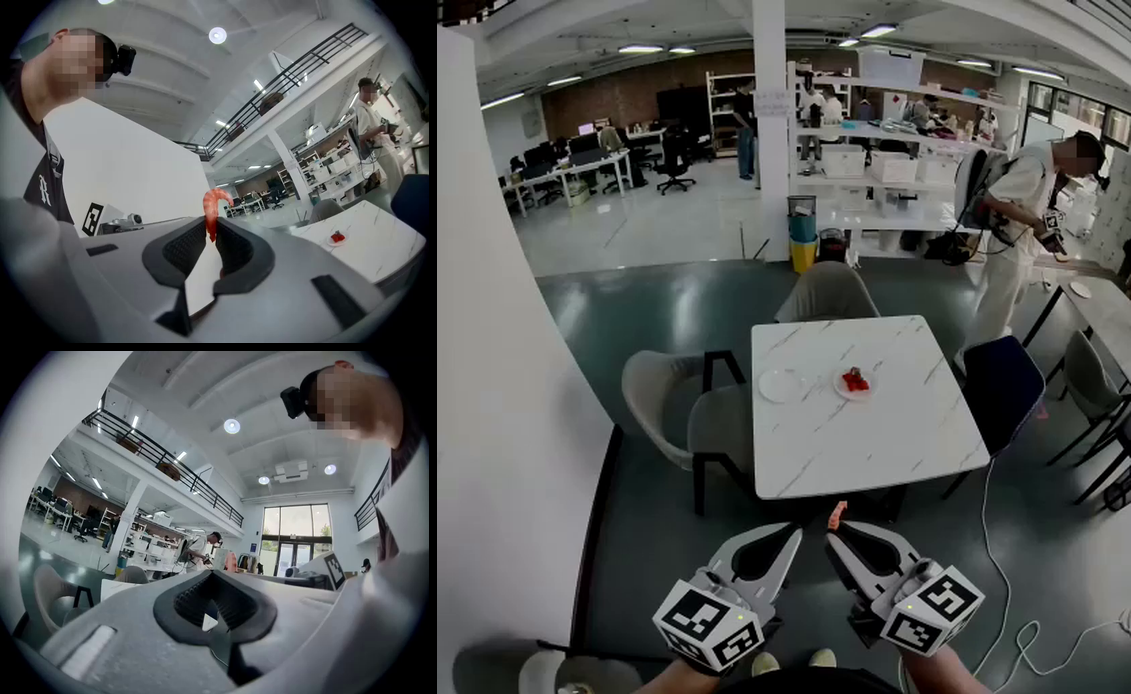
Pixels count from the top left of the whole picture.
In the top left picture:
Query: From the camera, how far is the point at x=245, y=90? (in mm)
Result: About 4130 millimetres.
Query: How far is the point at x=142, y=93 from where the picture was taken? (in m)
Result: 2.998 metres or so.
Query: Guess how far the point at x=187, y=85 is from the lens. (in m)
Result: Around 3.357 metres.
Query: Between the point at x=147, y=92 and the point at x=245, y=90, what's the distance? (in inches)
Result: It's about 176.1 inches.
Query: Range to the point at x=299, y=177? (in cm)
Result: 183.4 centimetres, roughly.
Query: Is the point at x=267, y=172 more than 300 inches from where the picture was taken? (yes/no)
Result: No.
